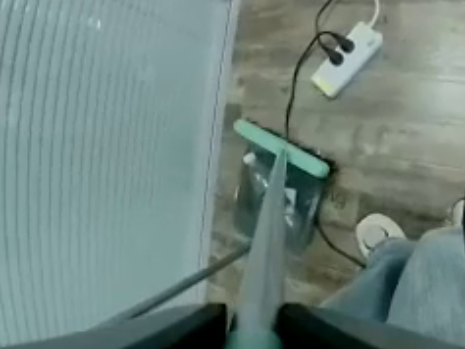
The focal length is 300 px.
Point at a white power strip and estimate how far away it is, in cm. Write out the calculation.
Position in the image: (332, 79)
Edge pixels: (320, 89), (373, 30)
Size in the image = √((373 - 320)² + (89 - 30)²) = 79 px
Real size ≈ 19.4 cm
Distance from the camera = focal length × real size / size in the image = 300 × 19.4 / 79 = 73.7 cm
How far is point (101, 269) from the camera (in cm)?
64.1
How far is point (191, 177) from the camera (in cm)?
87.7
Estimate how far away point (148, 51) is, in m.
0.67
